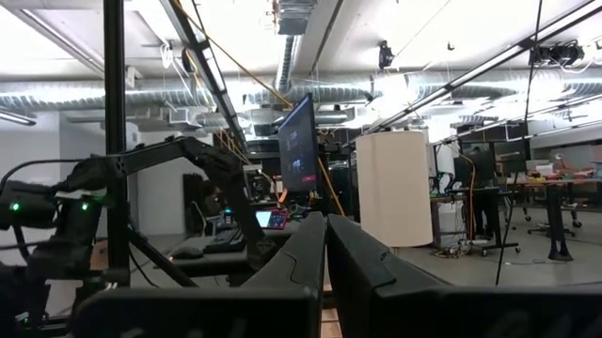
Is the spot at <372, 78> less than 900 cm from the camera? Yes.
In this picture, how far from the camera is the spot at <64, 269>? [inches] About 18.0 in.
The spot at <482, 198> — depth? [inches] About 159.0 in.
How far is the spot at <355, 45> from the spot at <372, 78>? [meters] About 0.784 m.
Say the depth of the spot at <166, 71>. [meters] About 3.883 m.
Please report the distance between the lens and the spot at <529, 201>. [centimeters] About 486.3 cm.
